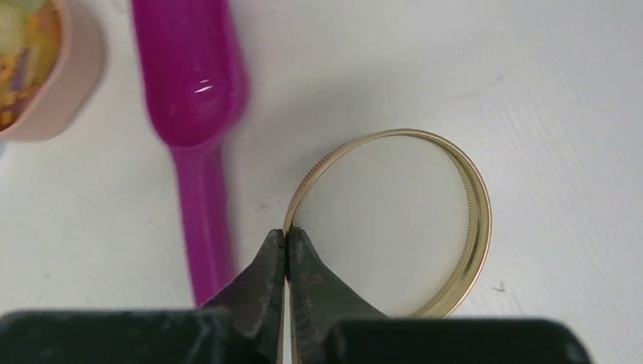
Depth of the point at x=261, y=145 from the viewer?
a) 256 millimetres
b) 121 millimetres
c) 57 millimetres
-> a
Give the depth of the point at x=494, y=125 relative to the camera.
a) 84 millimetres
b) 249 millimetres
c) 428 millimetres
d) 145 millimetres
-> b
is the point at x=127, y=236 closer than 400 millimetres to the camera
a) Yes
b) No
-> a
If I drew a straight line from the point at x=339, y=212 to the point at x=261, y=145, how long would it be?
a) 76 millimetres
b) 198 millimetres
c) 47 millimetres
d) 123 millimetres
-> d
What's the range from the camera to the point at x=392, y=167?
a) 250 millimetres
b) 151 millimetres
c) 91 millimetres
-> b
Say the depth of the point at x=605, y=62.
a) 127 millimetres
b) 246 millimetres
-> b
